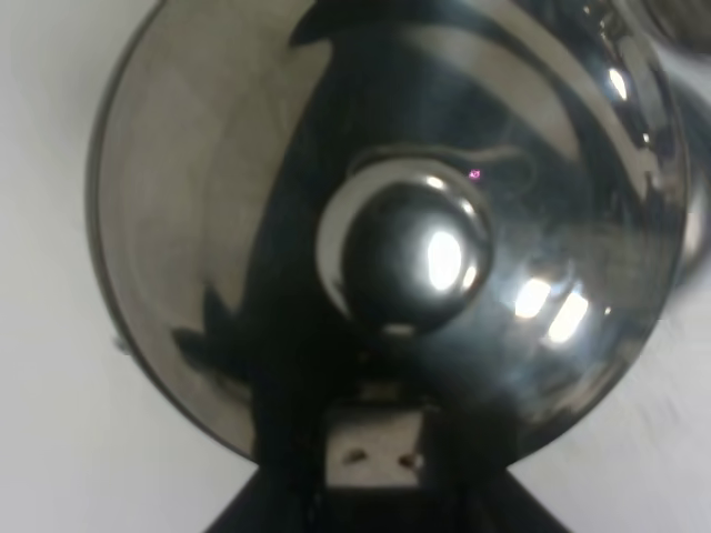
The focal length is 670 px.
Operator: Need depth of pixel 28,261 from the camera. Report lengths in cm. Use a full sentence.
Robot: In this image, the depth of pixel 28,261 is roughly 30.3 centimeters.
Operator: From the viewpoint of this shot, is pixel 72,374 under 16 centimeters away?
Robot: No
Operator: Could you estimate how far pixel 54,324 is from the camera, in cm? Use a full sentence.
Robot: The estimated depth of pixel 54,324 from the camera is 30.6 centimeters.
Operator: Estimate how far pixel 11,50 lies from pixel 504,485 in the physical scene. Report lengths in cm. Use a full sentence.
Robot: Measured in 3D, the distance from pixel 504,485 to pixel 11,50 is 28.8 centimeters.
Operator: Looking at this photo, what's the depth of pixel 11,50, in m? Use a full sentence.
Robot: Looking through the camera, pixel 11,50 is about 0.291 meters away.
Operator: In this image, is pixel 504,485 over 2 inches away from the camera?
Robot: Yes
